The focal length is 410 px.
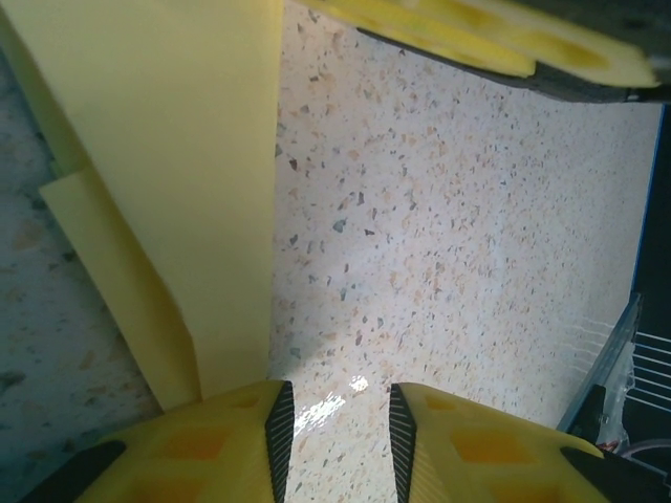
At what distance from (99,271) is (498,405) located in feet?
0.685

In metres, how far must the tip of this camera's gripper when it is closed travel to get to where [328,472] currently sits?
0.038

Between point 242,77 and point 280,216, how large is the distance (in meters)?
0.028

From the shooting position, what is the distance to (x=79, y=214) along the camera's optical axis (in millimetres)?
60

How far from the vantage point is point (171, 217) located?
0.069 m

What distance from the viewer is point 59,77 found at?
56mm

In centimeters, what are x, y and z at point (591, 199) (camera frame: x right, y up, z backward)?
(17.6, 3.5, -27.7)

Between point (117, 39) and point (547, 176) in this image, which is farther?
point (547, 176)

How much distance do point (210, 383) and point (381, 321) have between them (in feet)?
0.187

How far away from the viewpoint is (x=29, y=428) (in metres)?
0.061

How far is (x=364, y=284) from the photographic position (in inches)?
4.45

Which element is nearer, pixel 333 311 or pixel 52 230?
pixel 52 230

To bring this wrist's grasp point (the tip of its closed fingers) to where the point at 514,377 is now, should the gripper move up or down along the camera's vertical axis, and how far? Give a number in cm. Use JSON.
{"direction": "down", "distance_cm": 3.6}

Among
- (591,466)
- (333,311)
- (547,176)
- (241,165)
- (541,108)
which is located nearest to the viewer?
(591,466)

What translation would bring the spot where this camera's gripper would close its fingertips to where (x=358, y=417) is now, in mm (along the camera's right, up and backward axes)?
(6, -16, -30)

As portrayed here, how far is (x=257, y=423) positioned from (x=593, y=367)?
0.433m

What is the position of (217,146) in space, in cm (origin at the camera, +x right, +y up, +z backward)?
(-2.1, 1.9, -7.3)

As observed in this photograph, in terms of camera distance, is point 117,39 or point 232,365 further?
point 232,365

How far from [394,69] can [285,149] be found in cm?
4.2

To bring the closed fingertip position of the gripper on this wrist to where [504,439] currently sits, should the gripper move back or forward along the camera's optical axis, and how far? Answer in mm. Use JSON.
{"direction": "back", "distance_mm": 29}

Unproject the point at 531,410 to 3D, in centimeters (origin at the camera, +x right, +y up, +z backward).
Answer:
(12.6, -10.3, -26.0)

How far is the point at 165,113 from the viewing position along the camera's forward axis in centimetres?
6.6

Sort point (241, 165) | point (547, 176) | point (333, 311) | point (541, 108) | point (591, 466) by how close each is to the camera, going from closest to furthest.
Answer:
1. point (591, 466)
2. point (241, 165)
3. point (333, 311)
4. point (541, 108)
5. point (547, 176)

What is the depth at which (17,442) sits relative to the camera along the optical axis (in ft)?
0.198

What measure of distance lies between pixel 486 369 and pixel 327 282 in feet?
0.411

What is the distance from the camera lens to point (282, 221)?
3.50 inches

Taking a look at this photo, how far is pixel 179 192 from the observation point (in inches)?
2.74
